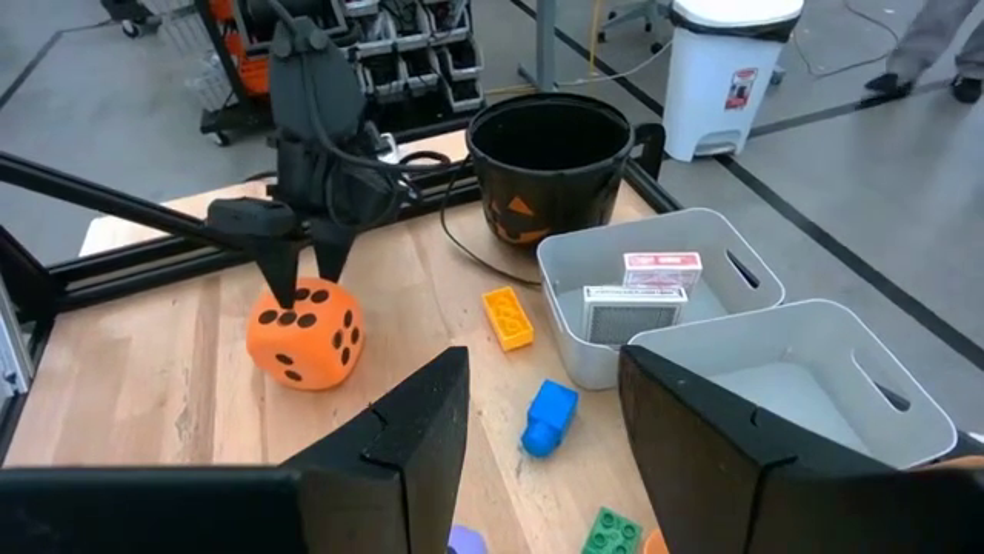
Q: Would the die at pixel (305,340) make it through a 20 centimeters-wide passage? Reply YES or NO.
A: YES.
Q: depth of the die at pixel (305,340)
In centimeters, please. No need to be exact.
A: 44 centimeters.
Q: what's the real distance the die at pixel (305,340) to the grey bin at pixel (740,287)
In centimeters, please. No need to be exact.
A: 41 centimeters.
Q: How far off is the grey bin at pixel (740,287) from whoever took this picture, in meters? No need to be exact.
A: 0.48 meters.
